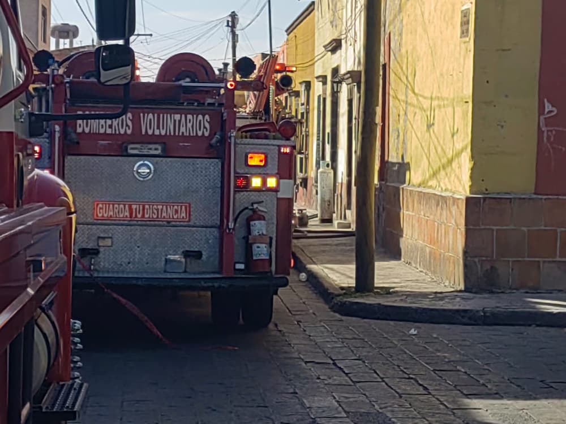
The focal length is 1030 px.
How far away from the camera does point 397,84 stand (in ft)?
52.8

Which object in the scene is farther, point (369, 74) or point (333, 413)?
point (369, 74)

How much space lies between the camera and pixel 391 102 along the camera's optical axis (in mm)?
16656

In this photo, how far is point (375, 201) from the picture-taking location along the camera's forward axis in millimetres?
17297

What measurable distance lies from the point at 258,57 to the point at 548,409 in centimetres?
2266

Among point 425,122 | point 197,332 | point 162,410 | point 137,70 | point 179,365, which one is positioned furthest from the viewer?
point 425,122

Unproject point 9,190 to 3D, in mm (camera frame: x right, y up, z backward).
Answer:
(-983, 78, -3709)

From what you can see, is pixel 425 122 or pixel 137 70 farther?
pixel 425 122

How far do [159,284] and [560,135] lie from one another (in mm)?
5153

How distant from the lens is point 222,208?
8883mm

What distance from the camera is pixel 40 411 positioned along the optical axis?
14.0 feet

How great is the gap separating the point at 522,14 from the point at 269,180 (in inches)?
164

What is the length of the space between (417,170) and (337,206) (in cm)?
879

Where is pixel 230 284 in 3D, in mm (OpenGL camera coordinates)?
(-447, -616, -8805)

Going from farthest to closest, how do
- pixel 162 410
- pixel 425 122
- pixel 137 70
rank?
1. pixel 425 122
2. pixel 137 70
3. pixel 162 410

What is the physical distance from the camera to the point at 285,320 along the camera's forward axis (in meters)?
10.5

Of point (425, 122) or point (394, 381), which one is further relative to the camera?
point (425, 122)

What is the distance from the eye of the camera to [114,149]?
884 cm

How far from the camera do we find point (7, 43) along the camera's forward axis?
152 inches

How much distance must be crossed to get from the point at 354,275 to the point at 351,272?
0.82ft

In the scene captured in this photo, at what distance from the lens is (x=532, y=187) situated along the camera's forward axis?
11.5 metres

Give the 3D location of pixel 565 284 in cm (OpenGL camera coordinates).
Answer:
(316, -81, -1155)

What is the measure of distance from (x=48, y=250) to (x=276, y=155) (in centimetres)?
514
